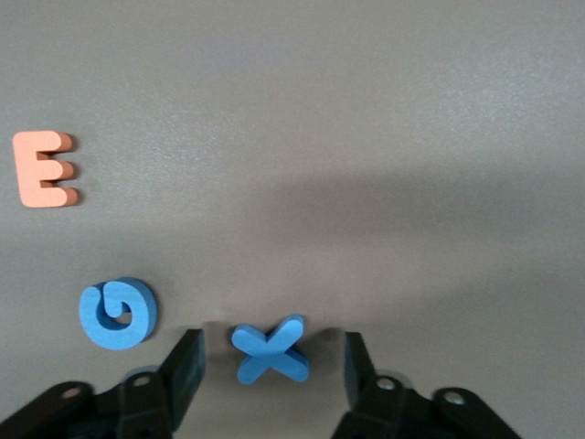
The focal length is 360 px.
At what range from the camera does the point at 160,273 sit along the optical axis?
0.159 metres

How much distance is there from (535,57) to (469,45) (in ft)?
0.091

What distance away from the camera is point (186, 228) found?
0.513ft

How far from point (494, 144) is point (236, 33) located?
0.388 feet

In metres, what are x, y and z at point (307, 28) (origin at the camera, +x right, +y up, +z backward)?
(0.005, 0.080, -0.146)

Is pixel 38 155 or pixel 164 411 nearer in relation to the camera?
pixel 164 411

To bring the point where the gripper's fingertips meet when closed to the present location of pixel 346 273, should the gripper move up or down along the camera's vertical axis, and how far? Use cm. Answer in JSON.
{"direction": "up", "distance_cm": 4.0}

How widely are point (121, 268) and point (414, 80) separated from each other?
15.2 cm

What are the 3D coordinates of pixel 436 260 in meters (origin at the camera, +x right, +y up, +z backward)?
(0.063, -0.016, -0.157)

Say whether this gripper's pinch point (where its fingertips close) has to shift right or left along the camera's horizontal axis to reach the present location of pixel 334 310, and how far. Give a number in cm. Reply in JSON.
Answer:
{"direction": "right", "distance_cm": 2.8}

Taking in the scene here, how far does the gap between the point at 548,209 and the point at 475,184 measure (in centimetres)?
3.5

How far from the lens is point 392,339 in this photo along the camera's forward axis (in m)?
0.161

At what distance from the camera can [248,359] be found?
155mm

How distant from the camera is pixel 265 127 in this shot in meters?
0.151

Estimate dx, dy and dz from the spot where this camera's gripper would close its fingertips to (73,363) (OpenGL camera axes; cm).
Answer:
(-9.4, -0.4, -0.1)

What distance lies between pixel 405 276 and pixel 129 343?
12.6 cm

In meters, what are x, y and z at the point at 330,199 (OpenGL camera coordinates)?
(0.015, 0.010, -0.154)

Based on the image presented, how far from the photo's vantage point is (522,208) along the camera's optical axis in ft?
0.503

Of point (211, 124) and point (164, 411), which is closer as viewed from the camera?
point (164, 411)

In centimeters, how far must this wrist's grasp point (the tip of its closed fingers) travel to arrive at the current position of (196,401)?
4.3

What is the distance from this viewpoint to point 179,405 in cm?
13.1

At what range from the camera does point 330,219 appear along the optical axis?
15.5cm

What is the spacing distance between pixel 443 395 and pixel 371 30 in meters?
0.138

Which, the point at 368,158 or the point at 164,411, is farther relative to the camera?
the point at 368,158

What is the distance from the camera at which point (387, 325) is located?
16.0 cm
